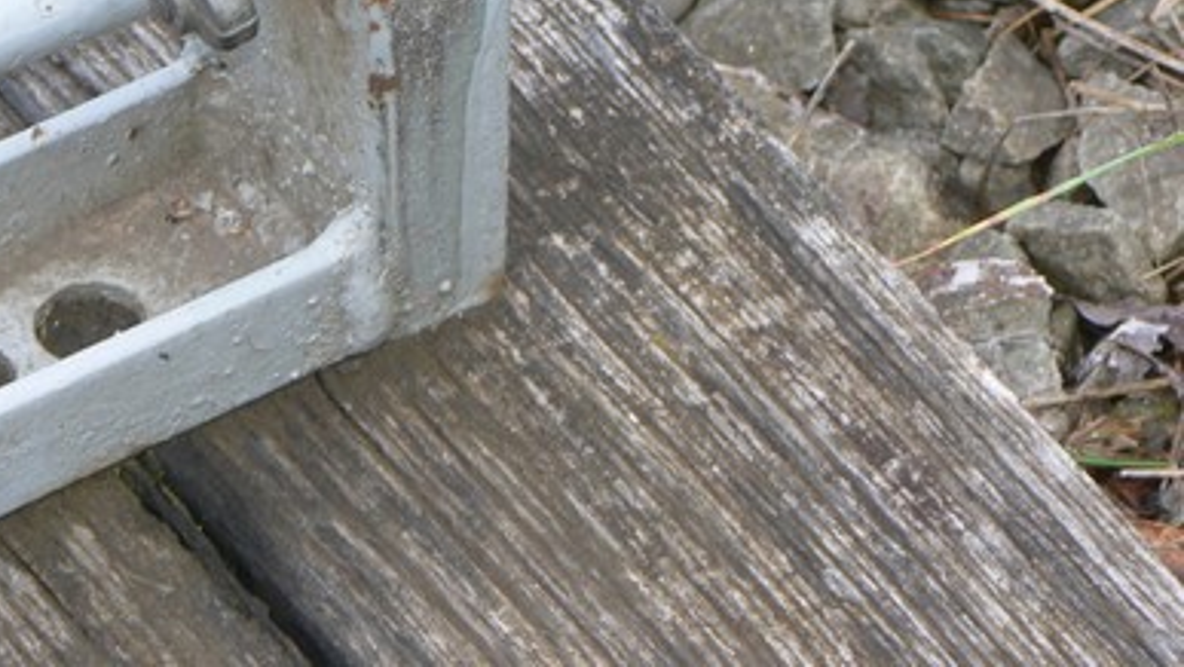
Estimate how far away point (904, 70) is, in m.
2.34
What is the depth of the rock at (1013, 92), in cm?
225.5
